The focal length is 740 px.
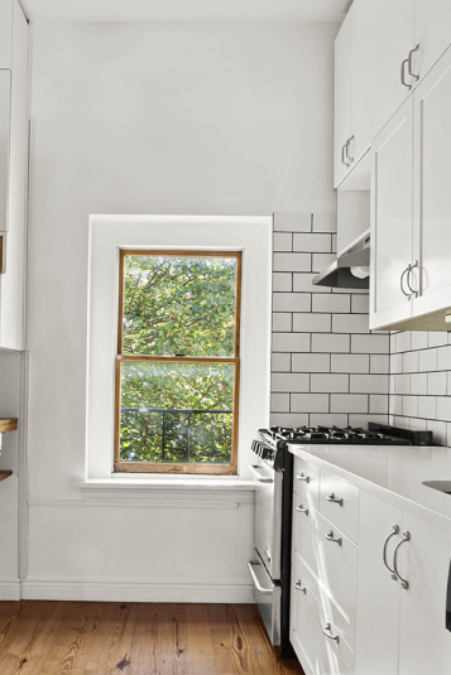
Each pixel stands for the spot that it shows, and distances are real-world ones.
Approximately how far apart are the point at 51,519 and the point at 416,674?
95.7 inches

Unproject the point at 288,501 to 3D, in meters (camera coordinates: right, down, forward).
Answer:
(0.25, 0.65, 2.90)

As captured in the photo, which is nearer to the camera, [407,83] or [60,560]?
[407,83]

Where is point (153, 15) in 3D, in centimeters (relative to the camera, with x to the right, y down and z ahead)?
(-35, -154, 362)

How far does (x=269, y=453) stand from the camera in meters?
3.02

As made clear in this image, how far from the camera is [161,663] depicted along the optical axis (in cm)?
277

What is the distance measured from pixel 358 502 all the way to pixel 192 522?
1803mm

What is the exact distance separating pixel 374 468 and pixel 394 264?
0.84m

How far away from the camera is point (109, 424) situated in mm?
3750

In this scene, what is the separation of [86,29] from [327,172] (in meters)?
1.38

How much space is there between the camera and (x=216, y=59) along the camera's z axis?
146 inches

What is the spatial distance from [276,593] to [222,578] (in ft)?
2.30

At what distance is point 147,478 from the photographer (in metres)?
3.66

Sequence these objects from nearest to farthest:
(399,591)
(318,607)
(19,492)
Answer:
(399,591) → (318,607) → (19,492)

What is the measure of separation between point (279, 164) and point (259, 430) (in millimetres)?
1309

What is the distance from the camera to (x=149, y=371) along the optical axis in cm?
380

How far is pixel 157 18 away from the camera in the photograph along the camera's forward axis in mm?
3645

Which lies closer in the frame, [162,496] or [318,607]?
[318,607]

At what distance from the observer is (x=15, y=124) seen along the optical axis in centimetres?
340

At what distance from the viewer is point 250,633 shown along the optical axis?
3.15 meters

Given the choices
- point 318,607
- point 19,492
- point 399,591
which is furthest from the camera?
point 19,492

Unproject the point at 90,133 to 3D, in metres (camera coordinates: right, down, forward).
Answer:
(-0.67, -1.00, 3.64)

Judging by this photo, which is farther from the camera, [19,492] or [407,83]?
[19,492]
